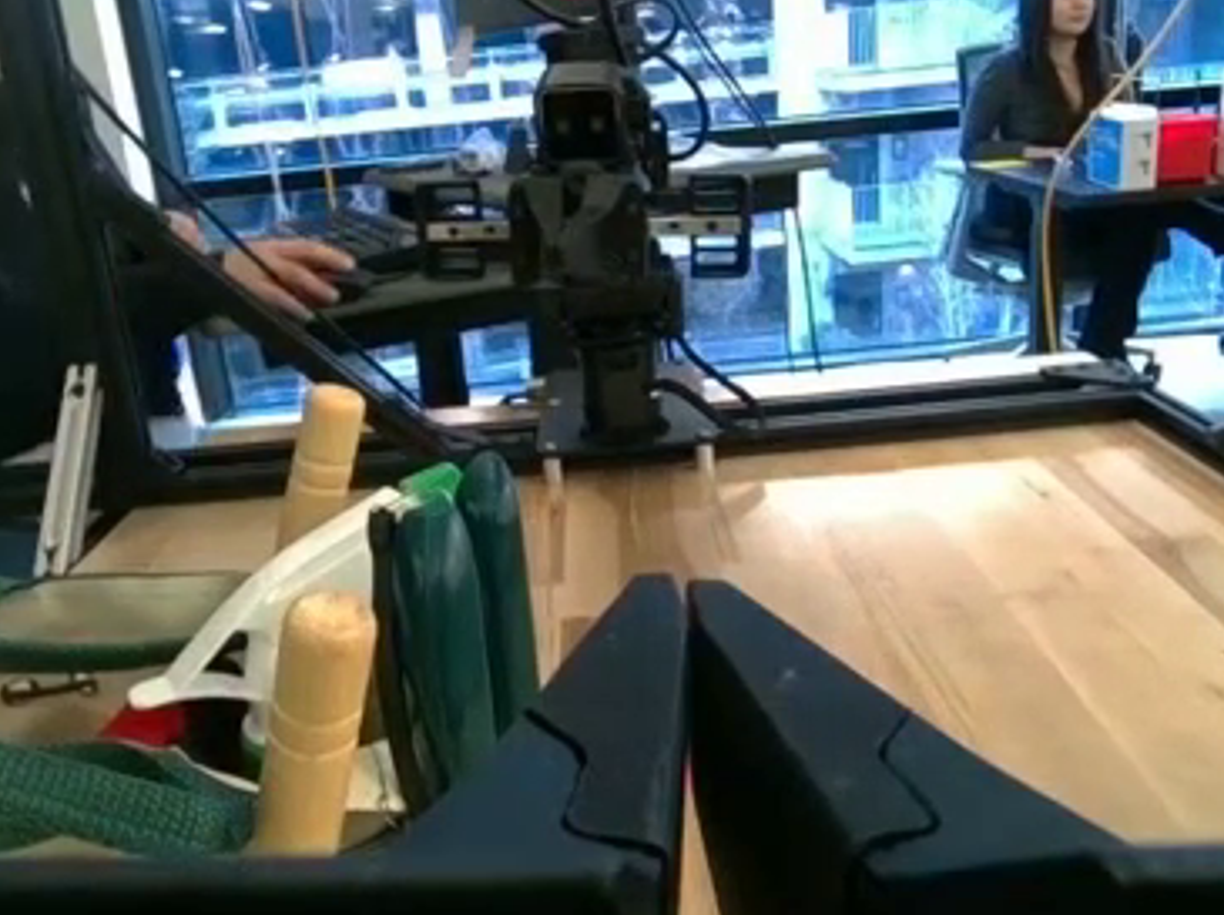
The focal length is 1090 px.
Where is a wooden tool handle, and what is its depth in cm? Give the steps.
Pixel: (323, 665)
Endpoints: (268, 717), (357, 732)
Apparent span = sqrt((357 - 268)^2 + (732 - 717)^2) = 90 px
True span ≈ 1.8 cm
Depth = focal length * true span / apparent span = 1090 * 1.8 / 90 = 21.8 cm
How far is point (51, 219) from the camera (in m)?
0.721
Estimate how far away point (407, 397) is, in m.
0.816
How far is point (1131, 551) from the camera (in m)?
0.585
